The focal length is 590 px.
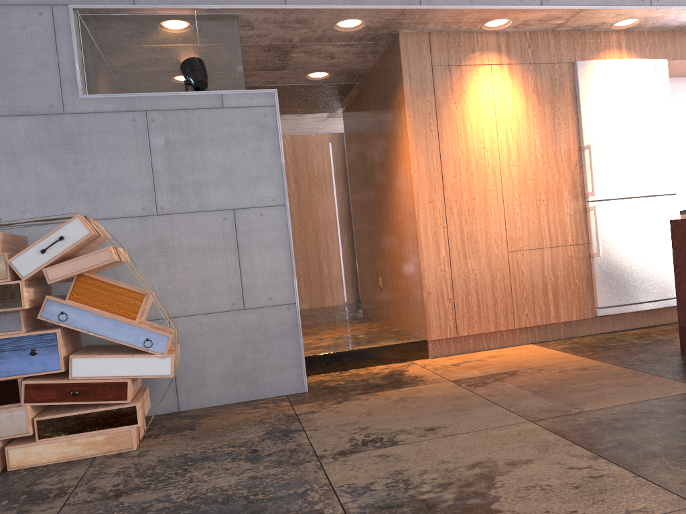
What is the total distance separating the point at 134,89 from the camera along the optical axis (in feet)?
13.2

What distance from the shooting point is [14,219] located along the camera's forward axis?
3761 millimetres

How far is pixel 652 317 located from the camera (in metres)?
5.53

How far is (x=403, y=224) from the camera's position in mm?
5260

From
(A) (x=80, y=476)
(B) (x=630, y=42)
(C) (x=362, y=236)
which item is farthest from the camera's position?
(C) (x=362, y=236)

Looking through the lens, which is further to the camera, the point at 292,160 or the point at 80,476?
the point at 292,160

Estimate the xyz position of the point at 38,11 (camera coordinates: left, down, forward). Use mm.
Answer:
(2106, -1654, 3786)

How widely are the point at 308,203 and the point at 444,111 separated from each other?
4471 mm

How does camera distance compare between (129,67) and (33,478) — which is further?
(129,67)

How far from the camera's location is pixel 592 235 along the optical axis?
5.27 m

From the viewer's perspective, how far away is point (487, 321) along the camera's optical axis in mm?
5071

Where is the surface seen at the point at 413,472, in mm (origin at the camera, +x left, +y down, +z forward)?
(-192, 857, 2502)

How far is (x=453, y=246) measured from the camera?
16.4 feet

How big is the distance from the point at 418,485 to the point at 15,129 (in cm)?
331

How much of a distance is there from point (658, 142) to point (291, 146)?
5355 mm

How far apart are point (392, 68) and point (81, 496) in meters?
3.98

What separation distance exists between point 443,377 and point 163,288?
6.67ft

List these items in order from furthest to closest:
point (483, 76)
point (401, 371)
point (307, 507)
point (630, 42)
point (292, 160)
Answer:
point (292, 160) → point (630, 42) → point (483, 76) → point (401, 371) → point (307, 507)

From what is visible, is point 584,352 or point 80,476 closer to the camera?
point 80,476

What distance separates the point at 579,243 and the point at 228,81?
10.7 ft

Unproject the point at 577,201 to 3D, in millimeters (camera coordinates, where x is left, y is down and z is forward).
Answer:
(-1862, -612, 5272)

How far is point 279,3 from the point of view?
163 inches

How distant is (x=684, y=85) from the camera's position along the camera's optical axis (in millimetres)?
6181
